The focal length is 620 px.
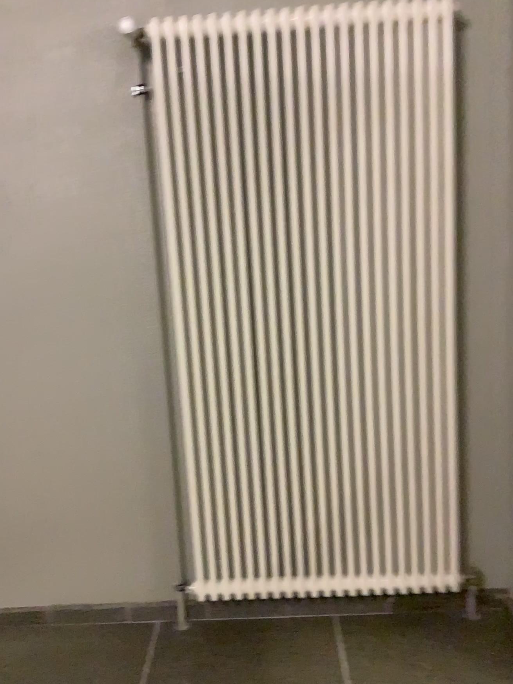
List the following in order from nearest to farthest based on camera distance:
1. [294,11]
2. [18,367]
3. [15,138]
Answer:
[294,11] → [15,138] → [18,367]

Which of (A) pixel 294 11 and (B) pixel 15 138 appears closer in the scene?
(A) pixel 294 11

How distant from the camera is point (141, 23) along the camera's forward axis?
2020mm

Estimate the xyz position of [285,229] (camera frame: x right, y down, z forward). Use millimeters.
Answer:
(98, -377, 2079)

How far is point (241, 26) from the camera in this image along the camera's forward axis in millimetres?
1928

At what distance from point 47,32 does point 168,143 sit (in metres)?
0.58

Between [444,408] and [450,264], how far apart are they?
49 cm

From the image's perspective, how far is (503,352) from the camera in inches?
84.1

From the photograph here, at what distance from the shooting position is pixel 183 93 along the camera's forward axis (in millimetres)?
1978

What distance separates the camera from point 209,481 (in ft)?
7.42

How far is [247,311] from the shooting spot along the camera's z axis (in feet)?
6.95

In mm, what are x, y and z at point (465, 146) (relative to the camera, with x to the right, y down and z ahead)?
(713, -667, 2124)

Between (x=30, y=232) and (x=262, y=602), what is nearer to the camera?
(x=30, y=232)

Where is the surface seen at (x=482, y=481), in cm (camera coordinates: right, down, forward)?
(84, 52, 233)

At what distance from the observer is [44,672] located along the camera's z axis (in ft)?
7.01

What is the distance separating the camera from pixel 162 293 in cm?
221

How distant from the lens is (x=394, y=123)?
2.00 m

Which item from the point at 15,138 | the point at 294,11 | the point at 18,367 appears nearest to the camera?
the point at 294,11

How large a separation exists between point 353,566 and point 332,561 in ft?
0.25

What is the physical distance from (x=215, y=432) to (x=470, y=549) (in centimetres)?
109

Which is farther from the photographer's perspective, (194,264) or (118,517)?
(118,517)

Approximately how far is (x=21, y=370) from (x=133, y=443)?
49 cm

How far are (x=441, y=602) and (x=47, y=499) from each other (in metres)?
1.53
